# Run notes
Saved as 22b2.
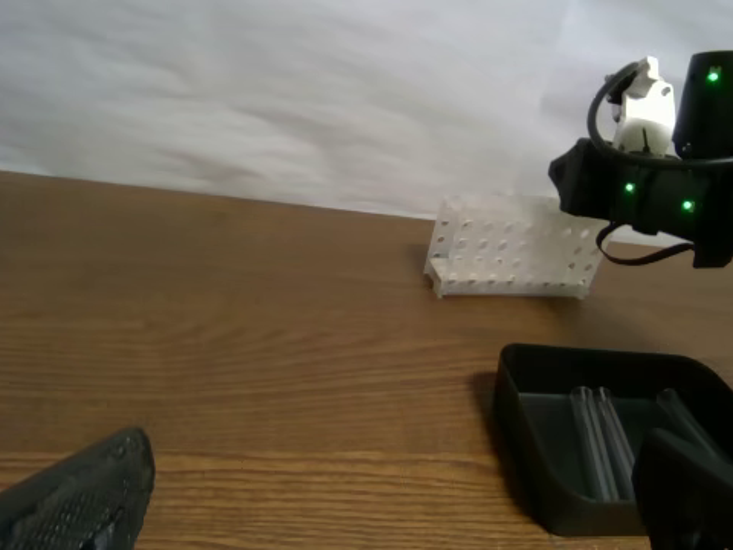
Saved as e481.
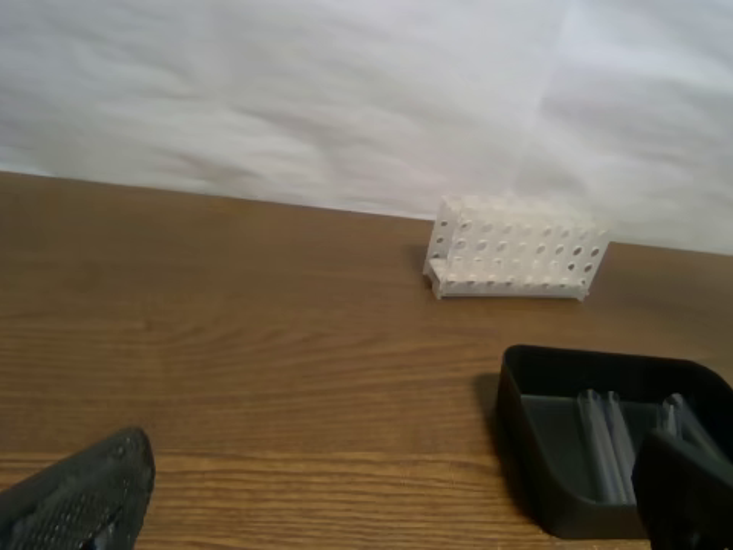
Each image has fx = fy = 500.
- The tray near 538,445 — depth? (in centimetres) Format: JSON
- {"estimate_cm": 30.1}
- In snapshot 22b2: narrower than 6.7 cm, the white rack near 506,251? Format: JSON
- {"estimate": false}
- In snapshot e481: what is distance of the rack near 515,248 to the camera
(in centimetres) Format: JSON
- {"estimate_cm": 49.3}
